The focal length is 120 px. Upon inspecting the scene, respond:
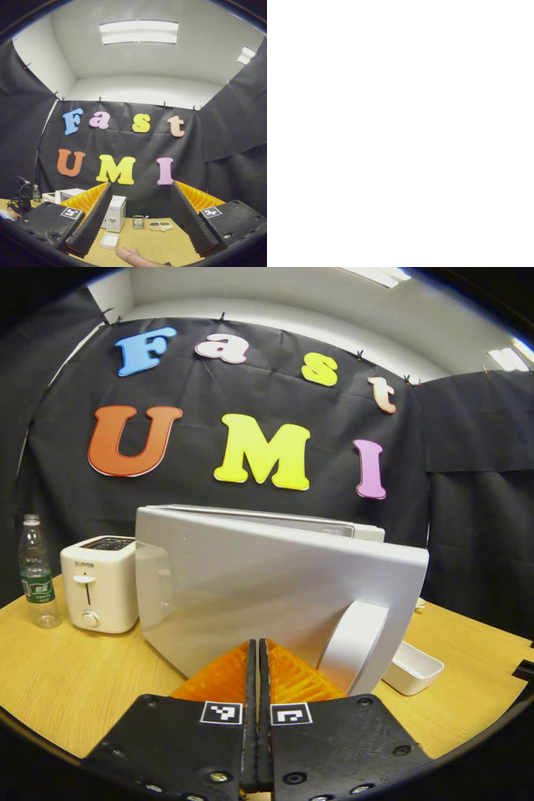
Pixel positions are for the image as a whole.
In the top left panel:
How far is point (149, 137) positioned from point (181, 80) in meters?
1.94

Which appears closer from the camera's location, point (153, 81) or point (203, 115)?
point (203, 115)

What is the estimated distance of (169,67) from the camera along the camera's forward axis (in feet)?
6.74

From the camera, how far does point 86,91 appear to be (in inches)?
85.11

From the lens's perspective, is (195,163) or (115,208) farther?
(195,163)

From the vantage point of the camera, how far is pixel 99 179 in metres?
1.02

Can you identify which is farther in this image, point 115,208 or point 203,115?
point 203,115

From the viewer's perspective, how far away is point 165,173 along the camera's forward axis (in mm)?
1042

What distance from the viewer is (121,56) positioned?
1872mm

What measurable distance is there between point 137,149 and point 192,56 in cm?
226.8

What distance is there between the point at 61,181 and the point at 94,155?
0.49 meters

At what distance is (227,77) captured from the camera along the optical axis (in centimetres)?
183.7

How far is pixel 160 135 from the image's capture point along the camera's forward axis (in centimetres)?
122.7

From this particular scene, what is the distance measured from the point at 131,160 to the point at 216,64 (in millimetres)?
2717

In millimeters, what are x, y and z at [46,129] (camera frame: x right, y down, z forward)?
(-950, -53, 1034)

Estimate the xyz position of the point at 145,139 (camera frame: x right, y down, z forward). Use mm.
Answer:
(124, 72, 1220)

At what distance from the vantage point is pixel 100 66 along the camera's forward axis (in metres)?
2.14
